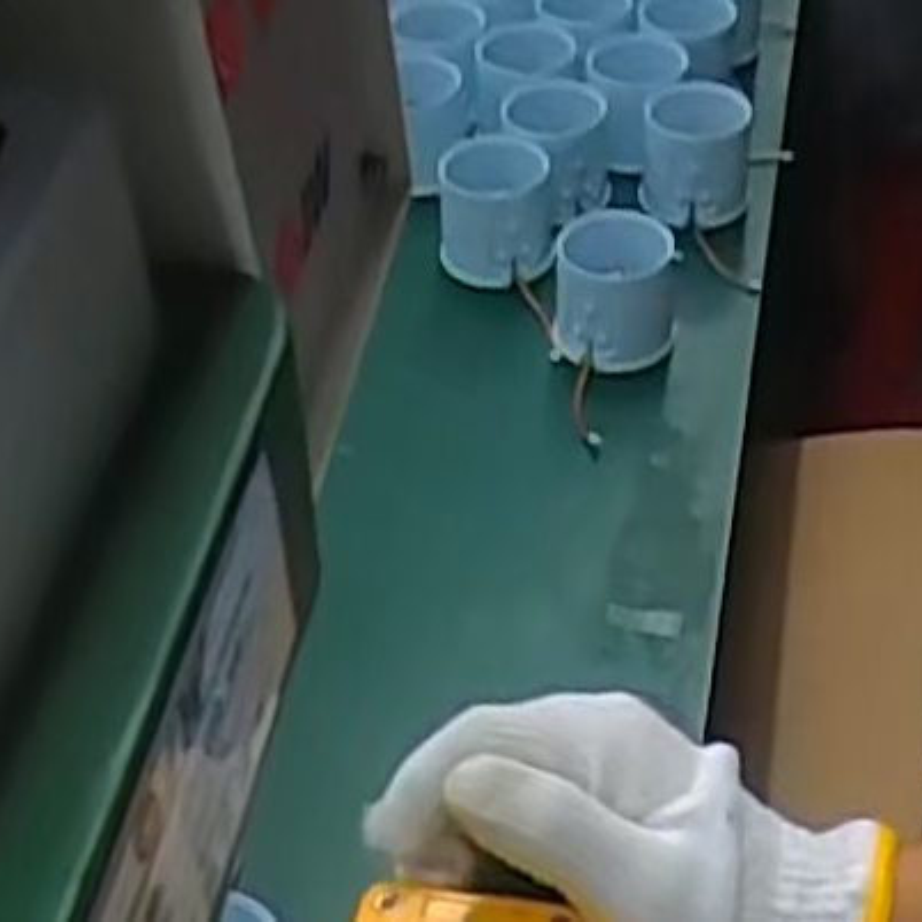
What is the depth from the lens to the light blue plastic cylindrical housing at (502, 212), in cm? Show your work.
Edge pixels: (495, 133), (495, 289)
Actual size across the view ≈ 7.4 cm
Size in the image = 289 - 133 = 156 px
Focal length ≈ 1620 px
Distance from the camera = focal length · actual size / size in the image = 1620 · 7.4 / 156 = 76.8 cm
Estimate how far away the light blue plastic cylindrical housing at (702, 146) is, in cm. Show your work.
Edge pixels: (705, 80), (705, 229)
Actual size across the view ≈ 7.2 cm
Size in the image = 229 - 80 = 149 px
Distance from the camera = focal length · actual size / size in the image = 1620 · 7.2 / 149 = 78.3 cm
